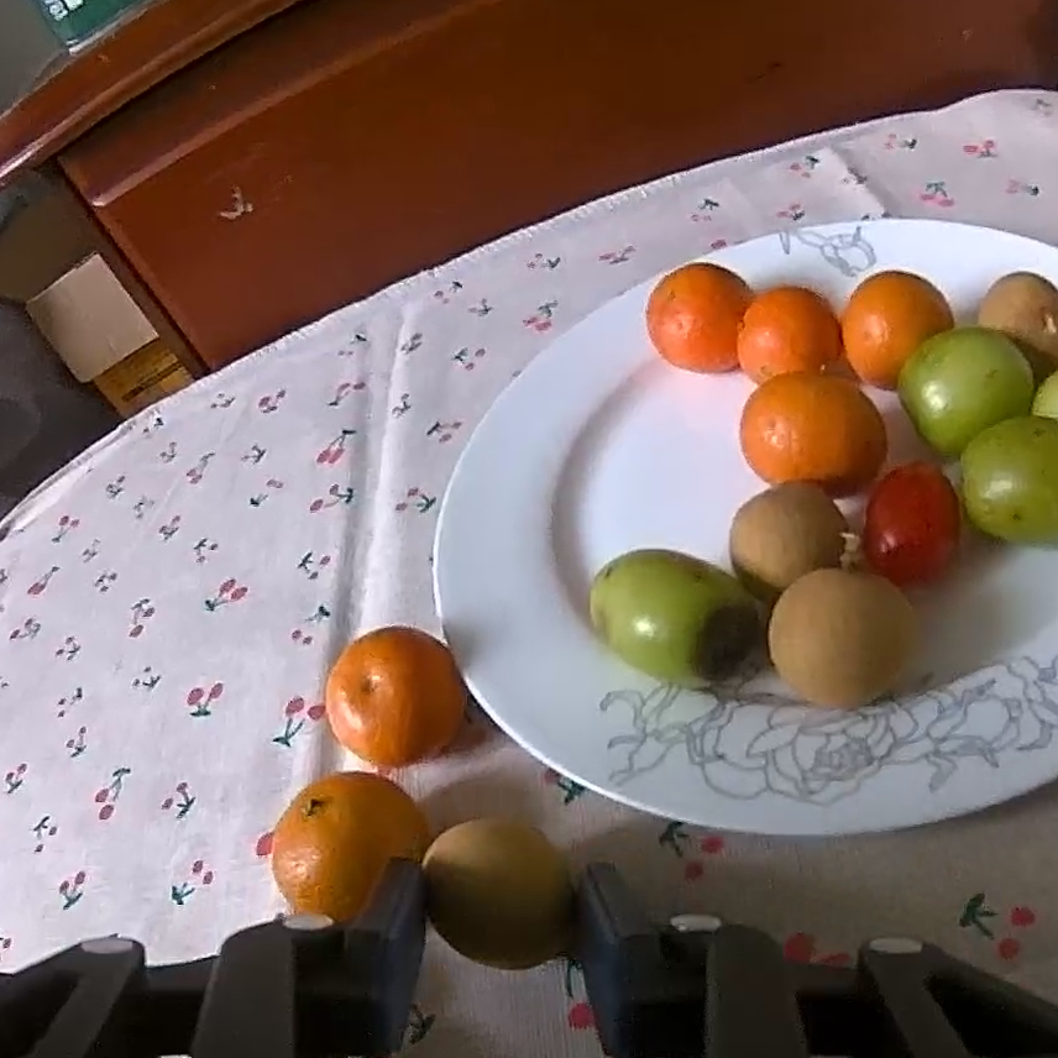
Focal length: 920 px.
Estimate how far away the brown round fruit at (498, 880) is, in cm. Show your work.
Physical size ≈ 2.3 cm
Edges: (488, 818), (514, 969)
Size in pixels = √((514 − 488)² + (969 − 818)²) = 153 px
Depth = focal length × physical size / size in pixels = 920 × 2.3 / 153 = 13.8 cm
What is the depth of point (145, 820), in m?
0.246
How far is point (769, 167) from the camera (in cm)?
31.2
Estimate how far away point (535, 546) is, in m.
0.228
